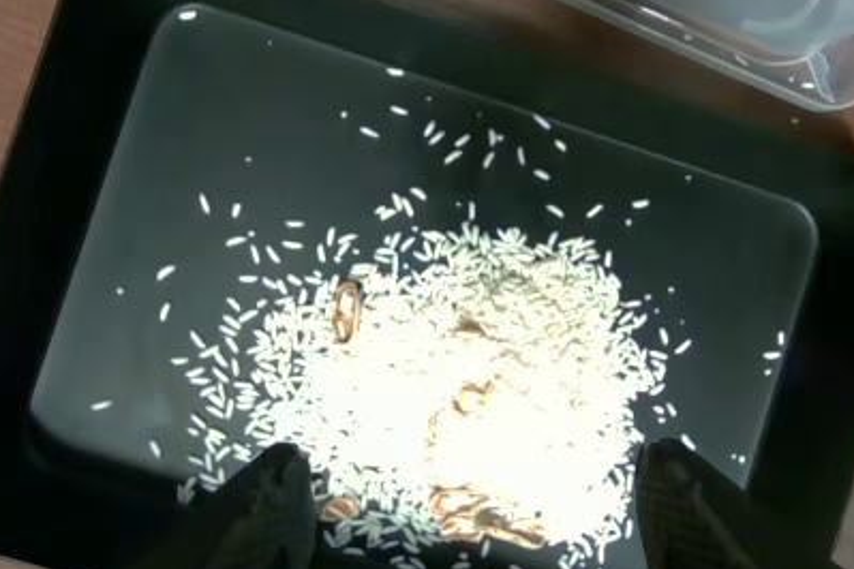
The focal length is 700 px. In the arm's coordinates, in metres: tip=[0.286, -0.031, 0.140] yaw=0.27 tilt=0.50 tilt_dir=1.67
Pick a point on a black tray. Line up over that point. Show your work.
Black tray: at (769, 249)
Going straight down, the gripper lands at: (424, 346)
Gap right in the image ≈ 0.125 m
Gap up in the image ≈ 0.034 m
Image right, in the arm's axes = (cos(yaw), sin(yaw)) = (cos(0.27), sin(0.27)) = (0.964, 0.267)
Image up, in the arm's axes = (-sin(yaw), cos(yaw)) = (-0.267, 0.964)
Move = gap right · image right + gap up · image up = 0.125 · (0.964, 0.267) + 0.034 · (-0.267, 0.964) = (0.111, 0.066) m
New position = tip + move = (0.286, -0.031) + (0.111, 0.066) = (0.397, 0.035) m
Length of the move = √(0.111² + 0.066²) = 0.129 m
Already lined up (within 0.02 m)? 0.129 ≥ 0.02, so no
